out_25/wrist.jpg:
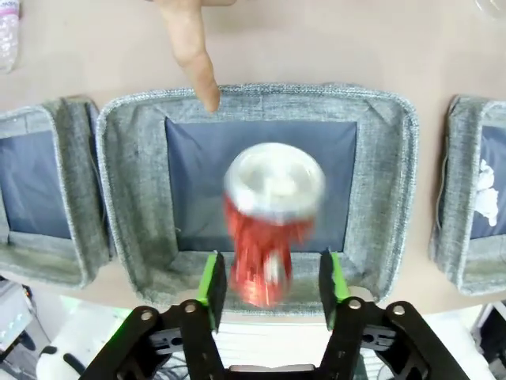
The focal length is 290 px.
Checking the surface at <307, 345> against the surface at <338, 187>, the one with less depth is the surface at <338, 187>.
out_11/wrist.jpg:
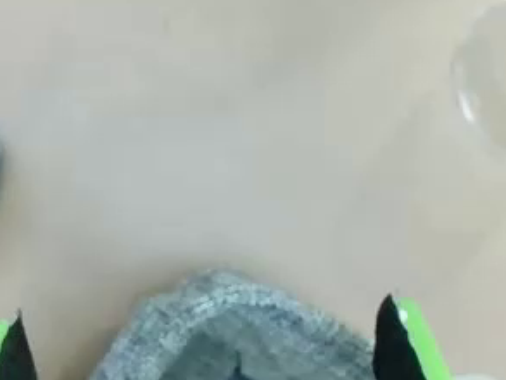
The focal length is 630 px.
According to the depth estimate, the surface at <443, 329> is 11 in from the camera.
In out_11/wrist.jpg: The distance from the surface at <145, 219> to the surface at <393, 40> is 5 in.
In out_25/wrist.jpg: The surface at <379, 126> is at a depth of 11 in.
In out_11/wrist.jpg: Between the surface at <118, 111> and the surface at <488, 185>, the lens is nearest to the surface at <118, 111>.
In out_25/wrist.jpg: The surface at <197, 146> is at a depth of 12 in.
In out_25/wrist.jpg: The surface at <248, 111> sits 11 in from the camera.
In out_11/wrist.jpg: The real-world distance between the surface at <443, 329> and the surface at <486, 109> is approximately 4 in.
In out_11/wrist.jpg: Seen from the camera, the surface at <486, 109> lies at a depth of 12 in.
